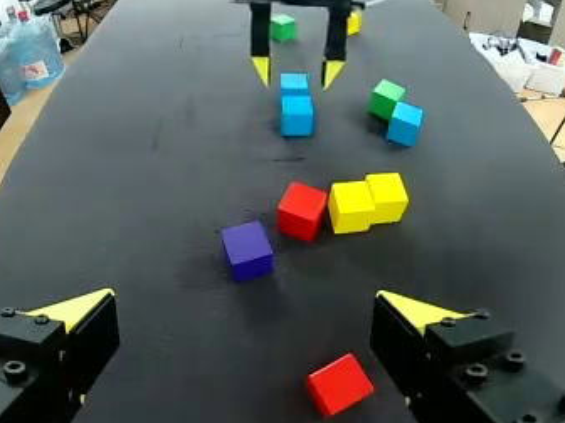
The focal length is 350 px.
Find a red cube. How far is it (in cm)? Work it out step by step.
Location: (303, 202)
Edges: (292, 236), (308, 187)
Size in pixels = sqrt((308 - 292)**2 + (236 - 187)**2) = 52 px
Real size ~ 4.1 cm
Distance = focal length * real size / size in pixels = 350 * 4.1 / 52 = 27.6 cm
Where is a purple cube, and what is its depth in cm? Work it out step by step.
Location: (248, 247)
Edges: (241, 226), (255, 276)
Size in pixels = sqrt((255 - 241)**2 + (276 - 226)**2) = 52 px
Real size ~ 3.8 cm
Distance = focal length * real size / size in pixels = 350 * 3.8 / 52 = 25.6 cm
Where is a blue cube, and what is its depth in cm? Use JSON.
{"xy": [404, 125], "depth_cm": 33.0}
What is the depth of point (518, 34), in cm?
164.7
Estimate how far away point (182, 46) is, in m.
0.514
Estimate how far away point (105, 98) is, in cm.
43.6
